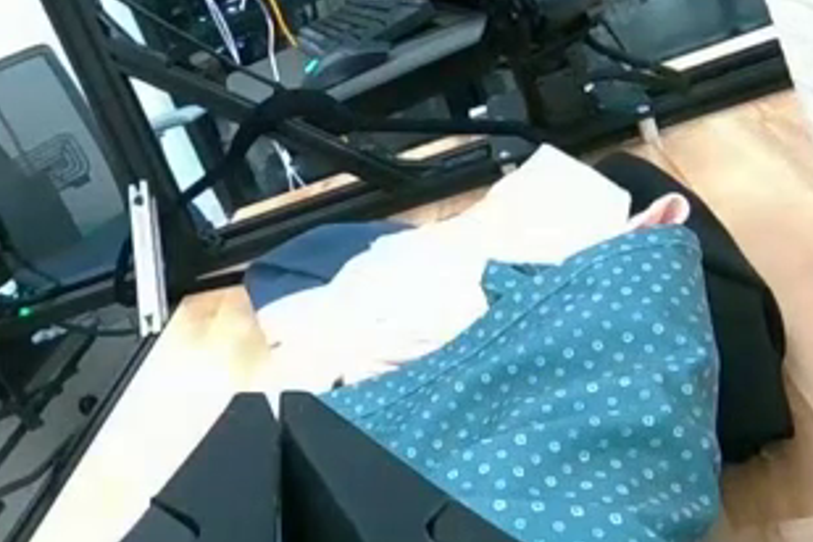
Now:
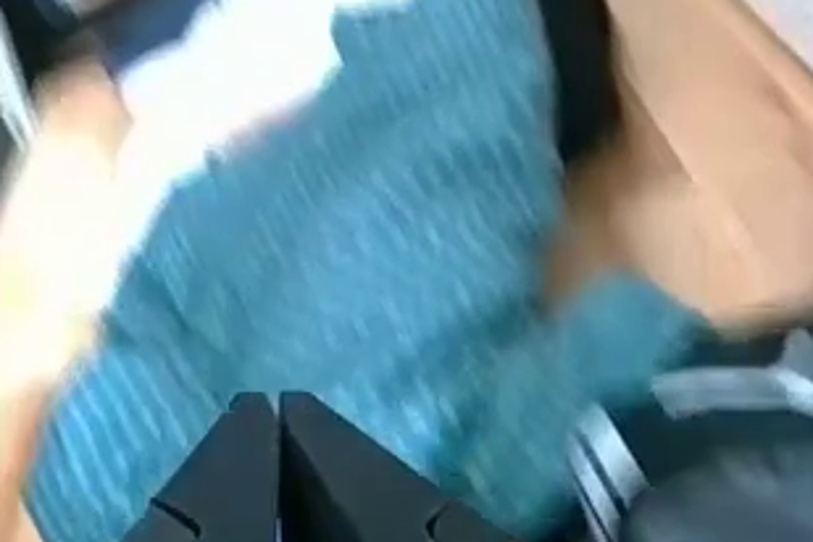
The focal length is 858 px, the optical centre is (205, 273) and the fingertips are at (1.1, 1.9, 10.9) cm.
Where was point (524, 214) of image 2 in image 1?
[681, 511]
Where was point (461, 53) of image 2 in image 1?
[618, 321]
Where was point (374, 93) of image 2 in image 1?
[522, 345]
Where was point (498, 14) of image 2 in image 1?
[662, 291]
